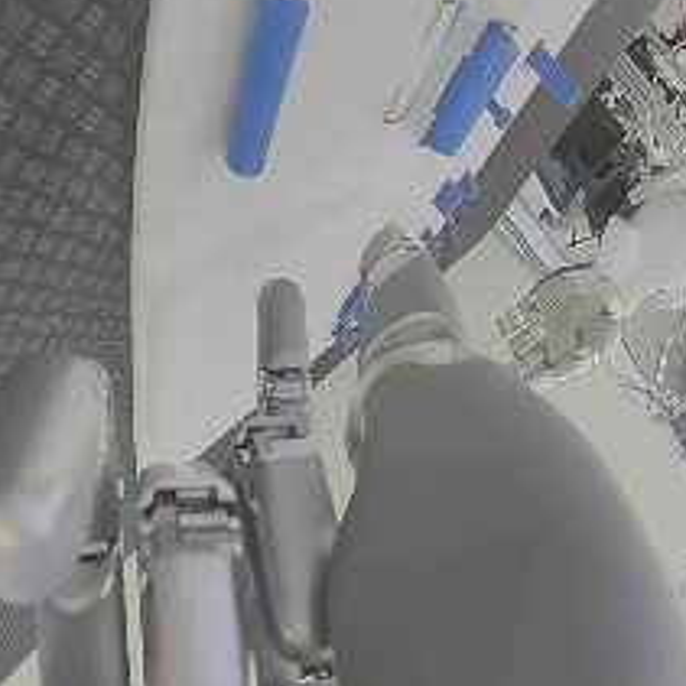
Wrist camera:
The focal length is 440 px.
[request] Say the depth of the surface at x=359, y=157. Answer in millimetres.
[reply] 223 millimetres
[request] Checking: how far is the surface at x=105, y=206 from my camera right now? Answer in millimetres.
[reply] 131 millimetres
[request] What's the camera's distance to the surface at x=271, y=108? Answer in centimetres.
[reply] 13 centimetres
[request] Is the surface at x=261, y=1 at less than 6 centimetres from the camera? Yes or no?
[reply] no
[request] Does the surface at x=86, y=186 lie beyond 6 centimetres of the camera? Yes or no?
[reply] yes
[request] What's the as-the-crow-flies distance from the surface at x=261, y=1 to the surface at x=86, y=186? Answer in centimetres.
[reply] 7 centimetres
